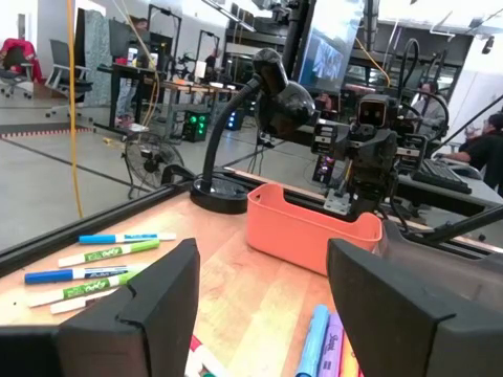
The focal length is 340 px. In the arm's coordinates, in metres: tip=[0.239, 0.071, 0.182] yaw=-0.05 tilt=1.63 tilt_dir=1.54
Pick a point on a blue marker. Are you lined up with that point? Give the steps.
Blue marker: pixel (311, 355)
Going straight down, the gripper lands: below the picture
Gap right in the picture ~ 0.105 m
Gap up in the picture ~ 0.166 m
Picture right, in the arm's axes = (cos(yaw), sin(yaw)) = (cos(-0.05), sin(-0.05)) = (0.999, -0.050)
Picture up, in the arm's axes = (-sin(yaw), cos(yaw)) = (0.050, 0.999)
Move = gap right * picture right + gap up * picture up = 0.105 * (0.999, -0.050) + 0.166 * (0.050, 0.999) = (0.113, 0.161) m
Target = tip + move = (0.239, 0.071) + (0.113, 0.161) = (0.352, 0.232) m
Distance to move = sqrt(0.113**2 + 0.161**2) = 0.197 m
Lined up (within 0.02 m)? 0.197 >= 0.02, so no
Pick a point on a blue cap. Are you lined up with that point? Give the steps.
Blue cap: pixel (36, 278)
Going straight down, the gripper lands: below the picture
Gap right in the picture ~ -0.186 m
Gap up in the picture ~ 0.216 m
Picture right, in the arm's axes = (cos(yaw), sin(yaw)) = (cos(-0.05), sin(-0.05)) = (0.999, -0.050)
Picture up, in the arm's axes = (-sin(yaw), cos(yaw)) = (0.050, 0.999)
Move = gap right * picture right + gap up * picture up = -0.186 * (0.999, -0.050) + 0.216 * (0.050, 0.999) = (-0.175, 0.225) m
Target = tip + move = (0.239, 0.071) + (-0.175, 0.225) = (0.064, 0.296) m
Distance to move = sqrt((-0.175)**2 + 0.225**2) = 0.285 m
Lined up (within 0.02 m)? 0.285 >= 0.02, so no
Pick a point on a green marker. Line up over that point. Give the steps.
Green marker: pixel (140, 246)
Going straight down, the gripper lands: below the picture
Gap right in the picture ~ -0.100 m
Gap up in the picture ~ 0.324 m
Picture right, in the arm's axes = (cos(yaw), sin(yaw)) = (cos(-0.05), sin(-0.05)) = (0.999, -0.050)
Picture up, in the arm's axes = (-sin(yaw), cos(yaw)) = (0.050, 0.999)
Move = gap right * picture right + gap up * picture up = -0.100 * (0.999, -0.050) + 0.324 * (0.050, 0.999) = (-0.084, 0.329) m
Target = tip + move = (0.239, 0.071) + (-0.084, 0.329) = (0.155, 0.400) m
Distance to move = sqrt((-0.084)**2 + 0.329**2) = 0.340 m
Lined up before moving (within 0.02 m)? 0.340 >= 0.02, so no
